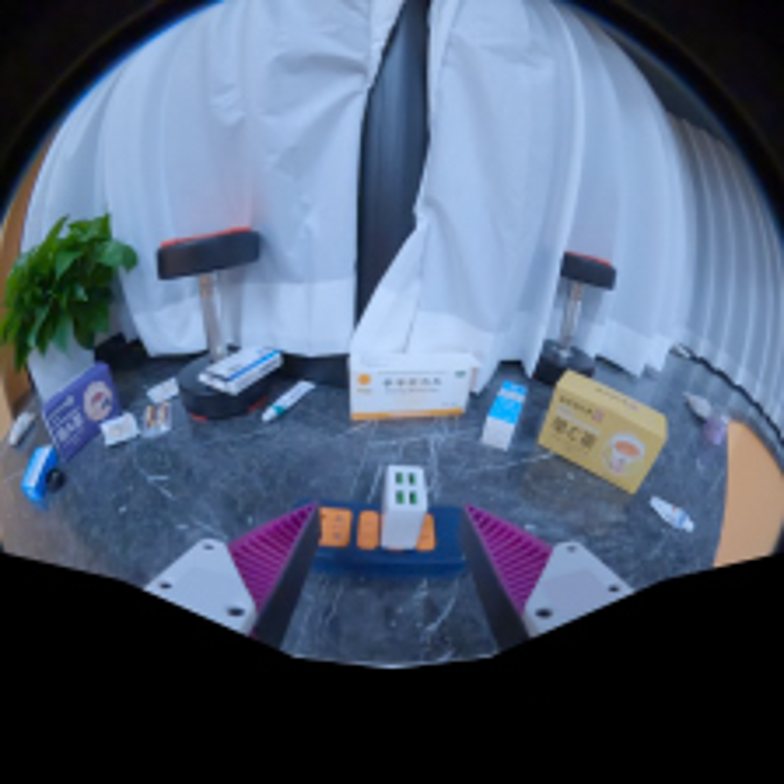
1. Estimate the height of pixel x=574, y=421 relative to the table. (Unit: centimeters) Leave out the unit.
6.2
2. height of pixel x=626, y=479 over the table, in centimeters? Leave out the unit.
2.0
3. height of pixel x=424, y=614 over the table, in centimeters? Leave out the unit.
0.0
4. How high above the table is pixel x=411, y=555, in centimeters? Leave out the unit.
3.0
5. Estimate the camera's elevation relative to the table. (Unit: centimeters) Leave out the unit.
25.5
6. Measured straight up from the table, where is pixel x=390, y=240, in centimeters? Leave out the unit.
24.0
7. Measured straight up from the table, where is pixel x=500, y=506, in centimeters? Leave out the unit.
0.0
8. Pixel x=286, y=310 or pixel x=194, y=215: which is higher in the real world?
pixel x=194, y=215
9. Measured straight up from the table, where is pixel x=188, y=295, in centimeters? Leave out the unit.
16.2
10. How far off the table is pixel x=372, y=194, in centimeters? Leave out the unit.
30.8
